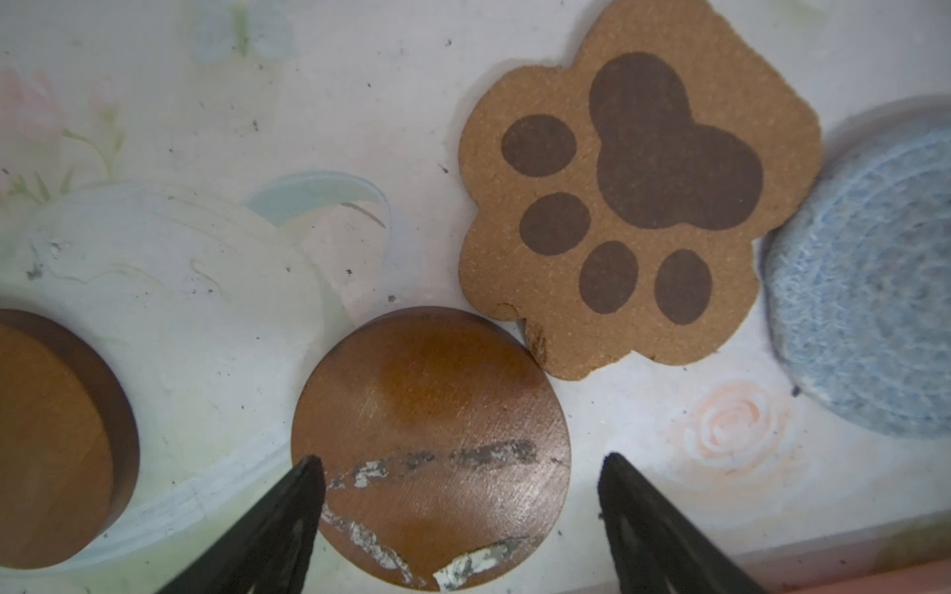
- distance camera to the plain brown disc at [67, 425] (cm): 14
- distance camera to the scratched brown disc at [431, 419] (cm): 13
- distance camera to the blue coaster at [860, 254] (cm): 11
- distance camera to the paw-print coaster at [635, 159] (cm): 11
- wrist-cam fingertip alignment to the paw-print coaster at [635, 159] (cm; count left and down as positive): -6, -7
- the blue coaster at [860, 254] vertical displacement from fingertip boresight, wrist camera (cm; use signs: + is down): -5
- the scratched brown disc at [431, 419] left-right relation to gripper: left
